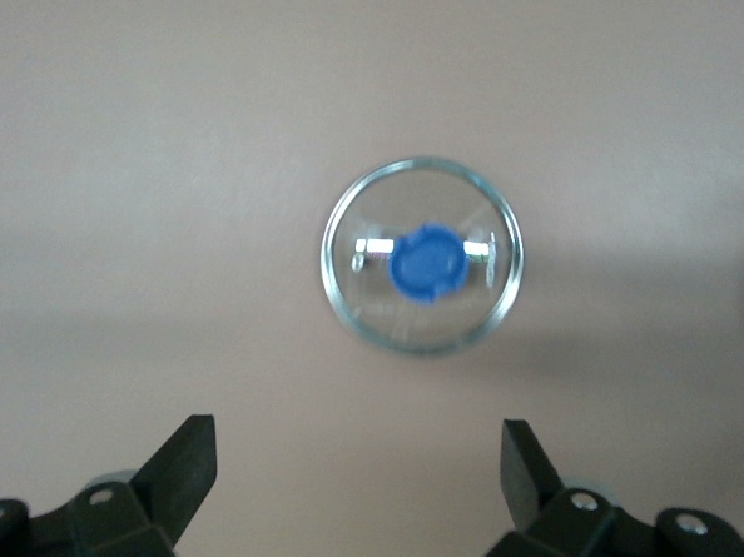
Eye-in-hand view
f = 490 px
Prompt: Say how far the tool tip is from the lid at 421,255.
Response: 219 millimetres

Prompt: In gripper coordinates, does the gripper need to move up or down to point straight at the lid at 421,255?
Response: up

